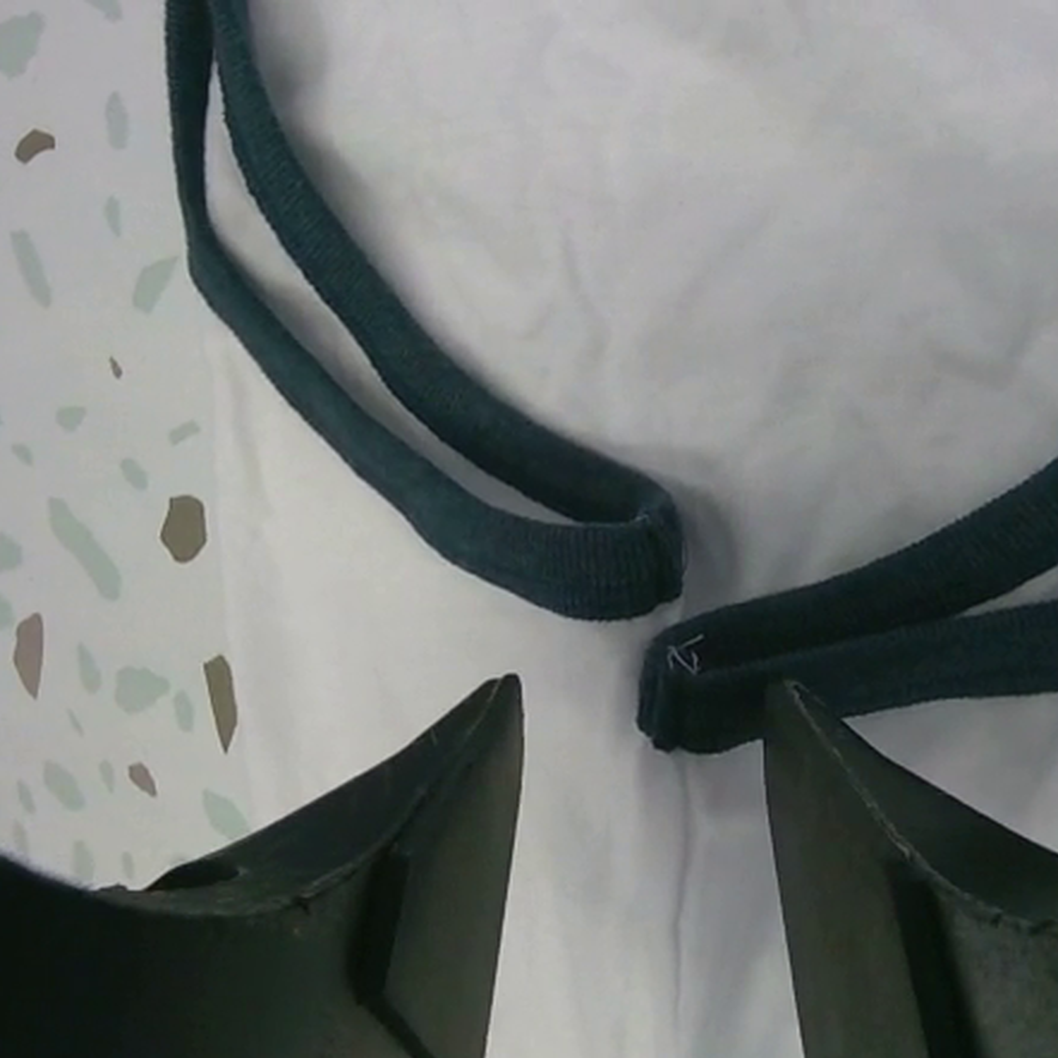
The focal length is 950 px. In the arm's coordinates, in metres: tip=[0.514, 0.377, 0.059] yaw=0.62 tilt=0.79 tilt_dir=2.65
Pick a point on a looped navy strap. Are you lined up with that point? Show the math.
Looped navy strap: pixel (611, 563)
Spot straight below the gripper: (658, 689)
Gap right in the picture ≈ -0.010 m
Gap up in the picture ≈ 0.021 m
Picture right, in the arm's axes = (cos(yaw), sin(yaw)) = (cos(0.62), sin(0.62)) = (0.814, 0.581)
Picture up, in the arm's axes = (-sin(yaw), cos(yaw)) = (-0.581, 0.814)
Move = gap right × picture right + gap up × picture up = -0.010 × (0.814, 0.581) + 0.021 × (-0.581, 0.814) = (-0.020, 0.011) m
New position = tip + move = (0.514, 0.377) + (-0.020, 0.011) = (0.494, 0.388) m
Distance to move = √((-0.020)² + 0.011²) = 0.023 m
Lined up (within 0.02 m)? 0.023 ≥ 0.02, so no
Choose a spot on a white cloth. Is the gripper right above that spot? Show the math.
White cloth: pixel (824, 262)
Spot straight below the gripper: (658, 689)
Gap right in the picture ≈ 0.018 m
Gap up in the picture ≈ 0.070 m
Picture right, in the arm's axes = (cos(yaw), sin(yaw)) = (cos(0.62), sin(0.62)) = (0.814, 0.581)
Picture up, in the arm's axes = (-sin(yaw), cos(yaw)) = (-0.581, 0.814)
Move = gap right × picture right + gap up × picture up = 0.018 × (0.814, 0.581) + 0.070 × (-0.581, 0.814) = (-0.026, 0.067) m
New position = tip + move = (0.514, 0.377) + (-0.026, 0.067) = (0.488, 0.444) m
Distance to move = √((-0.026)² + 0.067²) = 0.072 m
Lined up (within 0.02 m)? 0.072 ≥ 0.02, so no
